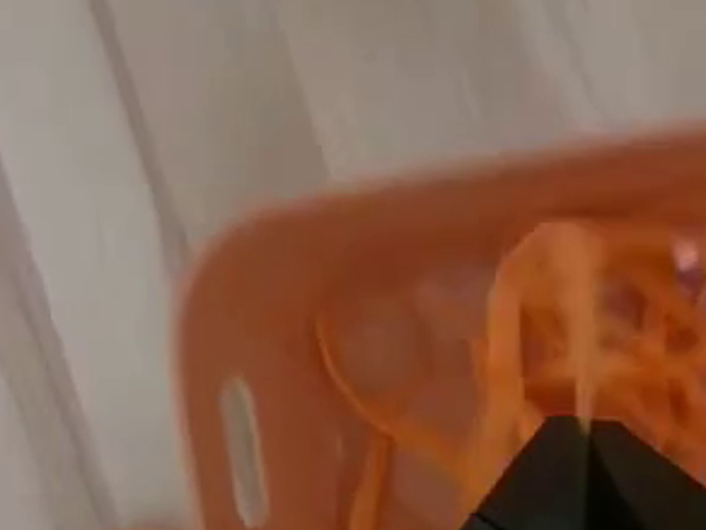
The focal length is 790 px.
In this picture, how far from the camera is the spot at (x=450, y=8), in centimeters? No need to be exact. 22 centimeters
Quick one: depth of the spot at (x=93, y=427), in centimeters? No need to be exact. 25 centimeters
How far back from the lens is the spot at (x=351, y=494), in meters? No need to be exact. 0.21 meters
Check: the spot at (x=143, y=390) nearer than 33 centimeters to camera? yes
